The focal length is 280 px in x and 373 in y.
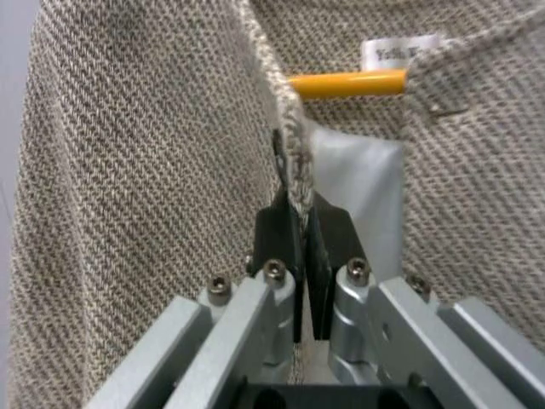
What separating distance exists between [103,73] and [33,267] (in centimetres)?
9.9

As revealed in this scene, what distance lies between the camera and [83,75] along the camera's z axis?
0.161 meters

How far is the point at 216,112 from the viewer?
171 millimetres

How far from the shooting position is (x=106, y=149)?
163 mm

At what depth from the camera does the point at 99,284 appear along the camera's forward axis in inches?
6.30

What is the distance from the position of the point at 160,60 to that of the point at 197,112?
0.032 meters

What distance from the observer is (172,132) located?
0.560ft

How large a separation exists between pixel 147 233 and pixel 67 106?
0.072 metres

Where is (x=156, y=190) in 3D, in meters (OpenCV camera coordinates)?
(-0.069, -0.007, 0.167)

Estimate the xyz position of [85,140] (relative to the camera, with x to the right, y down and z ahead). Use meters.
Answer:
(-0.109, -0.029, 0.161)

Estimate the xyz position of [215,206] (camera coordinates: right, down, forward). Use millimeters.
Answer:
(-33, 0, 172)

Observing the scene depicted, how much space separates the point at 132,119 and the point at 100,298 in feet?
0.268

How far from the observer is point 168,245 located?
0.168m

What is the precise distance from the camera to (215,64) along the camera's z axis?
0.169 metres

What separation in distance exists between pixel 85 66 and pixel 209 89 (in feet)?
0.238

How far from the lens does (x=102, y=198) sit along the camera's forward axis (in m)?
0.162

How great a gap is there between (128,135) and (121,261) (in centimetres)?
5.6

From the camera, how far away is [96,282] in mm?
160
